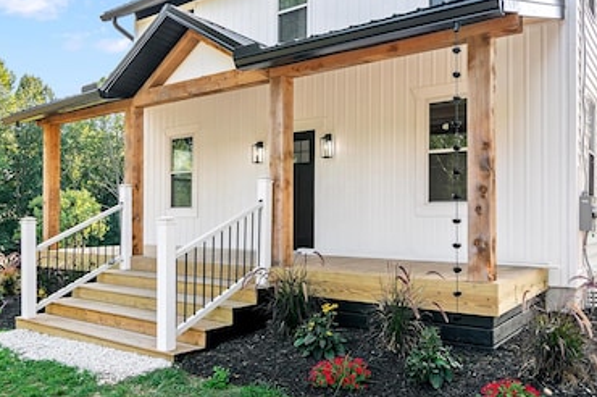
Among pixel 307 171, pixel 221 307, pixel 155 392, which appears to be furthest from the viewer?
pixel 307 171

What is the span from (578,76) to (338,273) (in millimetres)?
3547

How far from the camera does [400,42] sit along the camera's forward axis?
576 cm

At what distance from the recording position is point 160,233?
5.92 m

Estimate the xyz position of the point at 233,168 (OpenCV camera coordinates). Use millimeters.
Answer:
(-1099, -512, 9587)

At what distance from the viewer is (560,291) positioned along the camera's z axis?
6.51m

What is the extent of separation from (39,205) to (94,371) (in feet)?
64.0

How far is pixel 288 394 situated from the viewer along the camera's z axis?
479 cm

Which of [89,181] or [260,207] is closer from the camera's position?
[260,207]

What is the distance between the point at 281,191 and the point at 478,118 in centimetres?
243

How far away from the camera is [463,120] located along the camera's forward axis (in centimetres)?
718

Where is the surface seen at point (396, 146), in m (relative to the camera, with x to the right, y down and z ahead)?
(1.32, -0.72, 7.72)

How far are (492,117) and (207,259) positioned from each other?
510cm

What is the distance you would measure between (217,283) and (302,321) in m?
1.47

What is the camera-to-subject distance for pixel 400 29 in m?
5.45

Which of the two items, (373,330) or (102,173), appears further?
(102,173)

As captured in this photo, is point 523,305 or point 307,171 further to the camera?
point 307,171

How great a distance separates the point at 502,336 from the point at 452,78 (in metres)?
3.32

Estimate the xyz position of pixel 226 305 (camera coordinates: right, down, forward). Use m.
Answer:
(-0.79, 1.17, 6.37)

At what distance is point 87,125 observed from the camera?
2855 cm

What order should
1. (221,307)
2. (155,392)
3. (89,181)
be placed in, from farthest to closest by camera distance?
(89,181), (221,307), (155,392)

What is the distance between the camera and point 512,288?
5491mm

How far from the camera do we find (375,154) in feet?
26.0
